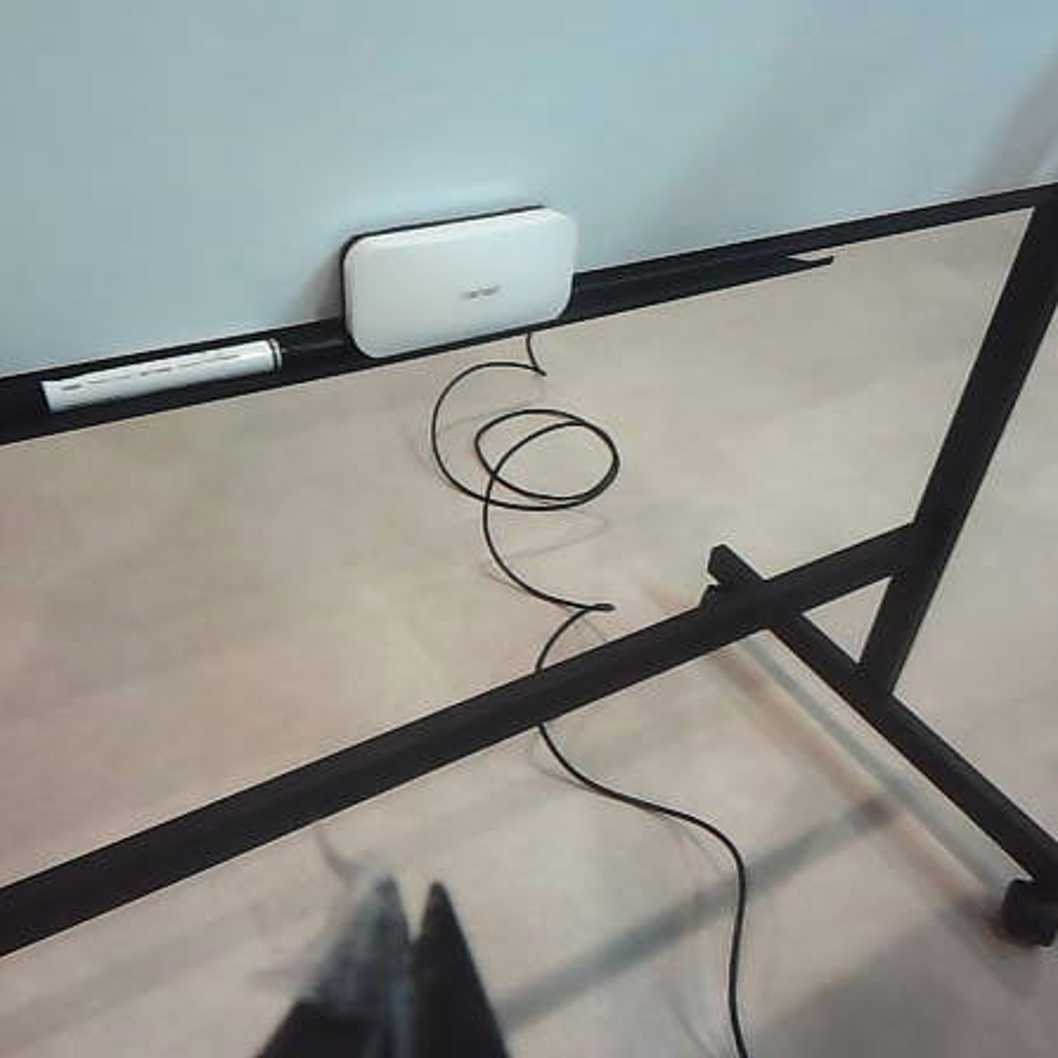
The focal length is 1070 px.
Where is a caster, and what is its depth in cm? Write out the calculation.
Location: (1028, 910)
Endpoints: (1029, 881), (1029, 945)
Size in the image = 945 - 881 = 64 px
Actual size ~ 6.2 cm
Depth = focal length * actual size / size in the image = 1070 * 6.2 / 64 = 103.7 cm
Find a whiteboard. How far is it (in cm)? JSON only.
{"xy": [41, 145], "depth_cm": 43.4}
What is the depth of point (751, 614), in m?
0.918
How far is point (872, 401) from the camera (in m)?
1.891
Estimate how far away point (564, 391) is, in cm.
182.6
